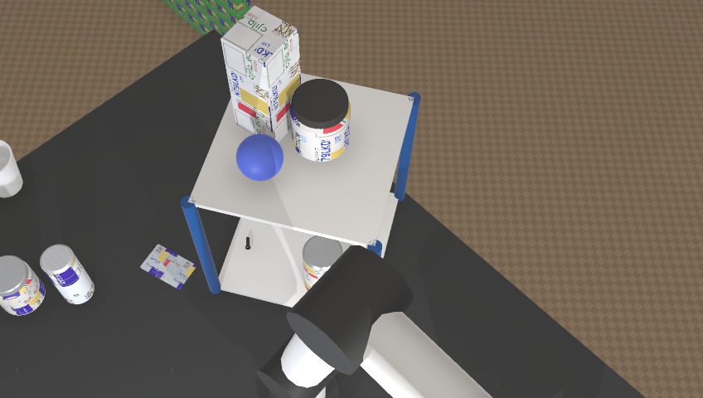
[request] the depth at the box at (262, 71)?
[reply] 1.00 m.
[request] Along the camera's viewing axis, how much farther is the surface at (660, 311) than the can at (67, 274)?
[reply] 1.13 m.
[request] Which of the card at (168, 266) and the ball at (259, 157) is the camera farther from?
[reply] The card.
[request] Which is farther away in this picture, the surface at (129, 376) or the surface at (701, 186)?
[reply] The surface at (701, 186).
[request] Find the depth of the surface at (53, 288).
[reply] 1.36 m.
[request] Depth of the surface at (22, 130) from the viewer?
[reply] 2.64 m.
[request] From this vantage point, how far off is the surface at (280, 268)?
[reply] 1.37 m.
